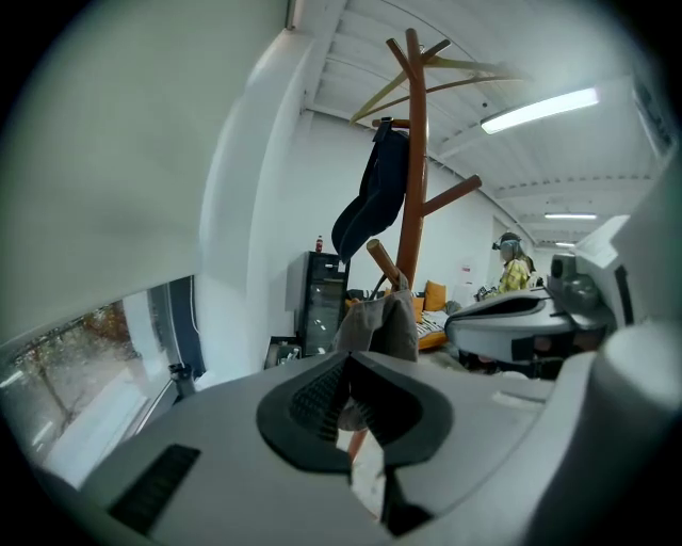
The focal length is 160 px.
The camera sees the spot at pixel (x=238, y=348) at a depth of 65.0 centimeters.
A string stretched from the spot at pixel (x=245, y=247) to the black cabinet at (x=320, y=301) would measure 96.6 centimeters.
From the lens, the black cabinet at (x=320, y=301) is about 147.5 centimeters away.
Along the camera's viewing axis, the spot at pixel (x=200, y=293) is 55.9 centimeters out.
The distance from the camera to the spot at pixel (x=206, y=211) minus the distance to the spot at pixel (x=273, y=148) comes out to -14.9 centimeters.
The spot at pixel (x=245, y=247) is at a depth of 60.4 centimeters.
